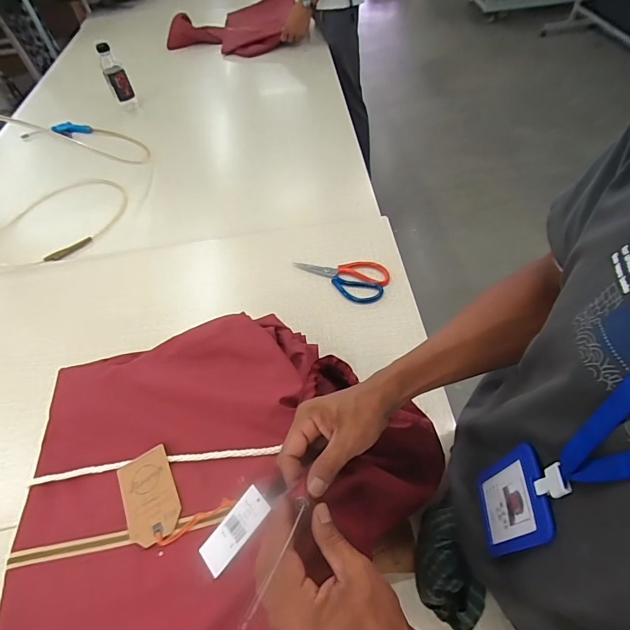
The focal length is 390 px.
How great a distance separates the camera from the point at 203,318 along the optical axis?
77.9 cm

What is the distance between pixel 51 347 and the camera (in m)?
0.738

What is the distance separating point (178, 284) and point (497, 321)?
64.0 centimetres

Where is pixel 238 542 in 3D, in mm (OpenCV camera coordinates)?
(-73, 218, 376)

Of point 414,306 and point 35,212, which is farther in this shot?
point 35,212

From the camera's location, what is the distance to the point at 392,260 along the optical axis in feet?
2.642

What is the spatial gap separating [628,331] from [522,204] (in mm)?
2259

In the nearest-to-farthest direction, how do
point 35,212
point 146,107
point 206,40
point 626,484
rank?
point 626,484 → point 35,212 → point 146,107 → point 206,40

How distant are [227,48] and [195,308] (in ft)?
4.583

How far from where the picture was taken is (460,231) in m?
2.094

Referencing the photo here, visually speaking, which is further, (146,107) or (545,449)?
(146,107)

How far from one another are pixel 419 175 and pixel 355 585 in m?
2.231

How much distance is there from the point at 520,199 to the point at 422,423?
2.095 meters

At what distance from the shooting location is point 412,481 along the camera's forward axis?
1.530 ft

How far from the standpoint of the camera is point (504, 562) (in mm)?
332

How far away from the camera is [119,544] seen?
415mm

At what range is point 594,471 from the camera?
22.6cm

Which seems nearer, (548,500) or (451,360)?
(548,500)

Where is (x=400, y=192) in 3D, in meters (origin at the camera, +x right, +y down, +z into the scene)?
(0.472, -0.671, 2.151)

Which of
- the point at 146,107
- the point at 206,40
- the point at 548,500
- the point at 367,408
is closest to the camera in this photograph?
the point at 548,500

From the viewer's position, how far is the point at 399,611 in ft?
0.940

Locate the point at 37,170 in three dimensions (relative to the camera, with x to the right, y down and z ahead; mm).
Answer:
(-946, -492, 1333)

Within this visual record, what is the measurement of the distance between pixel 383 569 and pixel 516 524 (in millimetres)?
223
